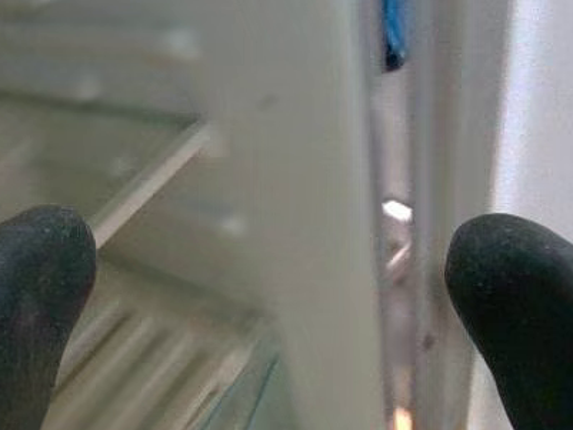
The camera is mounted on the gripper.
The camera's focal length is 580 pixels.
checking depth order, the spot at (473, 322) or the spot at (476, 139) nearer the camera?
=> spot at (473, 322)
camera to the spot at (459, 293) longer than camera to the spot at (249, 85)? (yes/no)
=> No
What distance is there between the spot at (332, 137) and the spot at (43, 213), in millimeters? Leave out the unit.
=> 198
How far does the camera sit from the spot at (377, 187), in millimeters? Leave out the unit.
=> 285
Give me the depth of the spot at (332, 137). Report lengths in millimeters. Leave out the unit.
=> 272
So how far away from us is the spot at (43, 213) in this picture, in millimeters? Leave out the unit.
=> 87
Please compute the straight-line distance between the spot at (377, 187) and the spot at (473, 322). Report lengths in millimeters. Leave out the unit.
=> 191
